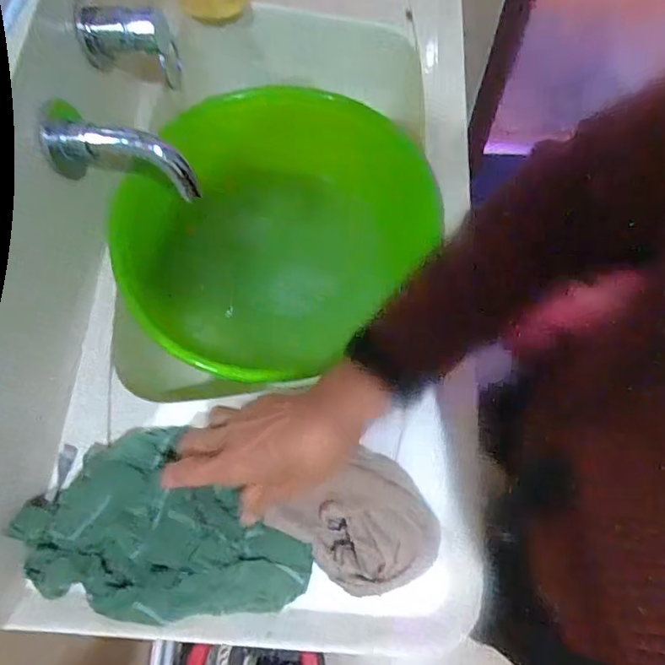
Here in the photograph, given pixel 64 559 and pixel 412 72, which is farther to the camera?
pixel 412 72

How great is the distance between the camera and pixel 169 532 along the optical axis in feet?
1.532

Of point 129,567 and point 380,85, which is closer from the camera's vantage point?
point 129,567

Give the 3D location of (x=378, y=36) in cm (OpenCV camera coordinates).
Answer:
(6.6, -42.3, 77.3)

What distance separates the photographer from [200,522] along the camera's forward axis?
0.473m

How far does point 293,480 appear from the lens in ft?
1.298

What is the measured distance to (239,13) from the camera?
29.06 inches

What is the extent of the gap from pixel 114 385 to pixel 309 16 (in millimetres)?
557

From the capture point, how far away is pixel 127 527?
1.518 ft

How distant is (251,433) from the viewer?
0.409 m

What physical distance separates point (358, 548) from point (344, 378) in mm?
151

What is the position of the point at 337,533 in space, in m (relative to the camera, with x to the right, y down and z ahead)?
(0.005, 0.174, 0.467)

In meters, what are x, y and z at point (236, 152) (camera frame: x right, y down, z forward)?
(-0.124, -0.234, 0.701)

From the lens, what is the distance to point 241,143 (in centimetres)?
69.1

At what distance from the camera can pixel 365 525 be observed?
0.444m

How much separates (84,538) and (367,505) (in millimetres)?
239

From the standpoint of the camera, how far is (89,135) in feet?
1.650

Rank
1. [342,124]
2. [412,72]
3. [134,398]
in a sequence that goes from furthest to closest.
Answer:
[412,72] → [342,124] → [134,398]

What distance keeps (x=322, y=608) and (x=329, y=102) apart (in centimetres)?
54.8

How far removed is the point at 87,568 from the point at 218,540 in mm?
110

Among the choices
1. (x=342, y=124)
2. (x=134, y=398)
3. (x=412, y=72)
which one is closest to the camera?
(x=134, y=398)

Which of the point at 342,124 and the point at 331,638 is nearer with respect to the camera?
the point at 331,638

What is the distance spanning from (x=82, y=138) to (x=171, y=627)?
0.441 m
